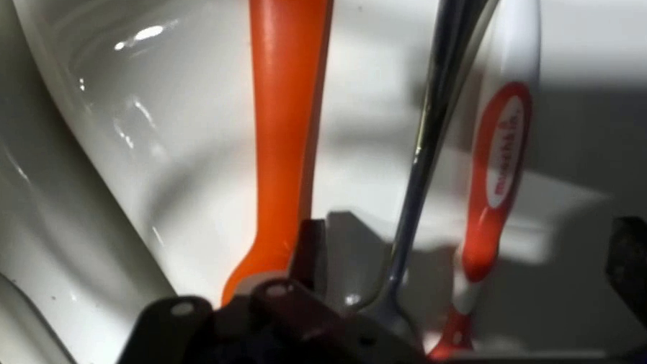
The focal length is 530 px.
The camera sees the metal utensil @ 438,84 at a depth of 165 millimetres.
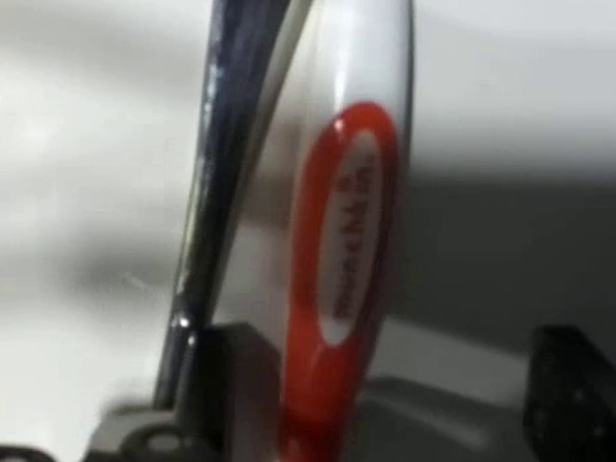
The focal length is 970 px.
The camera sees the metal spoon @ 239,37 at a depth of 157 millimetres.
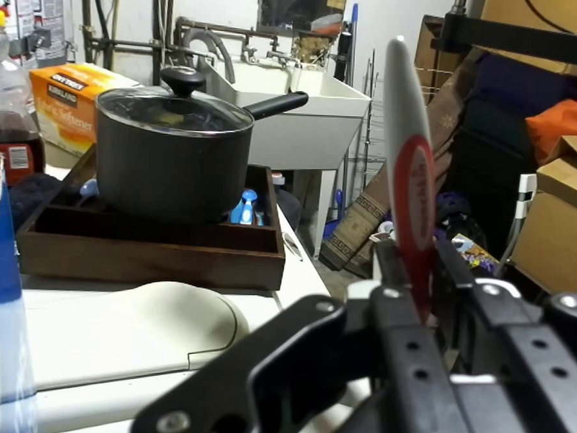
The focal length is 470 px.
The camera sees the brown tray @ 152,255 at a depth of 562 millimetres.
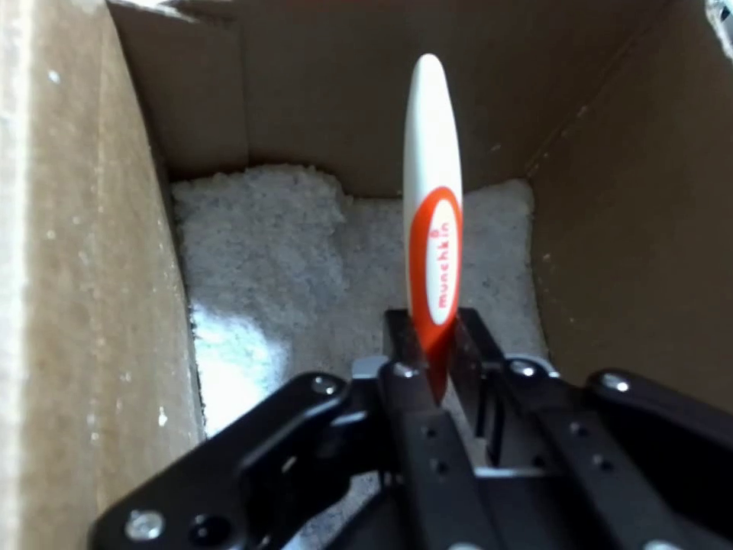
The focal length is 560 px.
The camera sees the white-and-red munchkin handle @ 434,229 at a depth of 150 millimetres.
